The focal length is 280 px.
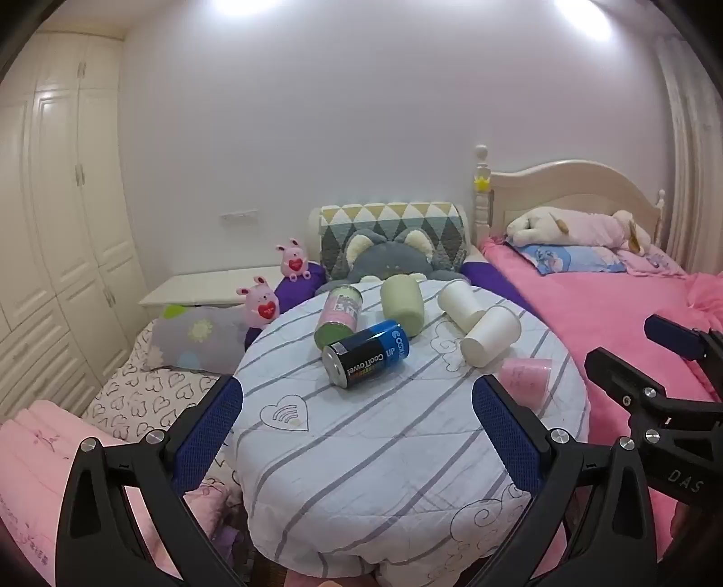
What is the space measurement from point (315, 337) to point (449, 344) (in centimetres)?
21.4

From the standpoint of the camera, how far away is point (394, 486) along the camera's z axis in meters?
0.228

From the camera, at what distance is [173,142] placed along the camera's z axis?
118.3 centimetres

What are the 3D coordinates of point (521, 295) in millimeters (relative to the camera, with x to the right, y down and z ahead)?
(588, -6, 869)

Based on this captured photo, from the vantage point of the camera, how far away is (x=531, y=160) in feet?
3.645

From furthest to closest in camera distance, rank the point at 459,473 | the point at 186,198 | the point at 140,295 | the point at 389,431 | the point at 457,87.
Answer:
the point at 140,295 > the point at 186,198 > the point at 457,87 > the point at 389,431 > the point at 459,473

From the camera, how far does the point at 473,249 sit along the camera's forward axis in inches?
49.08

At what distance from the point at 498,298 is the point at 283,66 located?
139.4cm

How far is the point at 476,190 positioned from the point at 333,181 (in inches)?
27.51

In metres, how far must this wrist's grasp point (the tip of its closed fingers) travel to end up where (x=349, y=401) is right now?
0.233

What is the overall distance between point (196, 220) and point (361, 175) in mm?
993

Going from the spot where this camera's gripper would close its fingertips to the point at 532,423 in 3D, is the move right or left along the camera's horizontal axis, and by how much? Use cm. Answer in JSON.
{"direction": "right", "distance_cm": 5.6}

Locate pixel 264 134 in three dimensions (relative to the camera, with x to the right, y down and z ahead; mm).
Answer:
(-460, -813, 1173)

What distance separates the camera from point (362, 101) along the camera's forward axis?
3.509 ft

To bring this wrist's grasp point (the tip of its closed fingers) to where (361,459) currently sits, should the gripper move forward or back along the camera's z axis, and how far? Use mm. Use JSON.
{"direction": "forward", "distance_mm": 131}

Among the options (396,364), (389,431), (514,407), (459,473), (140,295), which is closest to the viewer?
(514,407)

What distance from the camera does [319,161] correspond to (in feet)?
4.041

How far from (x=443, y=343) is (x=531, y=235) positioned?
3.210 ft

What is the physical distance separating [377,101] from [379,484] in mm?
1379

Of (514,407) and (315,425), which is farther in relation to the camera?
(315,425)

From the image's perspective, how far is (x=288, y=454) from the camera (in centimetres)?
26.9

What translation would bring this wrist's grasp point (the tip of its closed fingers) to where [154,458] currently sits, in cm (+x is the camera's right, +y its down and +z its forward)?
(-5.6, 1.0, -7.8)

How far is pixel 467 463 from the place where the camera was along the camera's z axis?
0.239m

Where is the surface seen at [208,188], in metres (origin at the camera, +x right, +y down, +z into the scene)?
(-0.820, -0.601, 1.319)

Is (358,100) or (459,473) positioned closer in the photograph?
(459,473)

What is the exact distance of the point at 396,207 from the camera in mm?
1242

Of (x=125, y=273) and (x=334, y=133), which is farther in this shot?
(x=125, y=273)
